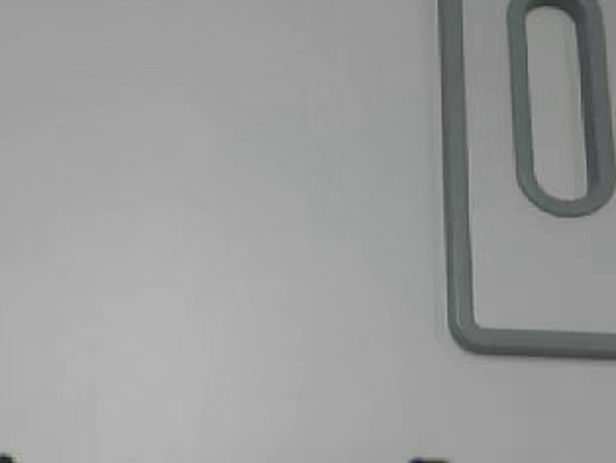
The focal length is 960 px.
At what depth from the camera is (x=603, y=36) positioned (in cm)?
44.3

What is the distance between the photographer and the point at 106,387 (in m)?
0.386

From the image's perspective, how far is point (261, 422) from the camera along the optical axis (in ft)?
1.269

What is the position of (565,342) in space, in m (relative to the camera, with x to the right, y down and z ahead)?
(0.102, 0.045, 0.399)

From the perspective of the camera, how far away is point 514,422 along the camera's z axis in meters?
0.394

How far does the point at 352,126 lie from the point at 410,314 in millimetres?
87

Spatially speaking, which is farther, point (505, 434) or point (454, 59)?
point (454, 59)

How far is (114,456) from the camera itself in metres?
0.378

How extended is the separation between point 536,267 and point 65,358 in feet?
0.646

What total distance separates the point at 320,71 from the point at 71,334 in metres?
0.160

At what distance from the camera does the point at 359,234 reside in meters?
0.415

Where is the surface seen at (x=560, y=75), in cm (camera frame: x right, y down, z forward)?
(10.8, -6.7, 44.2)

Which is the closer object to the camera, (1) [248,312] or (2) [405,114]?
(1) [248,312]

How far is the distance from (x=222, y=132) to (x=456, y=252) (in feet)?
0.368

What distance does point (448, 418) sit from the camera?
0.393 metres

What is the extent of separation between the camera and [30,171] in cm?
41.3

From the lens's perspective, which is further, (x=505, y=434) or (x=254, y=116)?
(x=254, y=116)

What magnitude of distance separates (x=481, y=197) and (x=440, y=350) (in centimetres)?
6.7

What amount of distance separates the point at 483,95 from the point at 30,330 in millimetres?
219

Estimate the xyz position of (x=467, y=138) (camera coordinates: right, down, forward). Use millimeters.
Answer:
(67, -39, 426)

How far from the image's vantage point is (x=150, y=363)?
0.391m
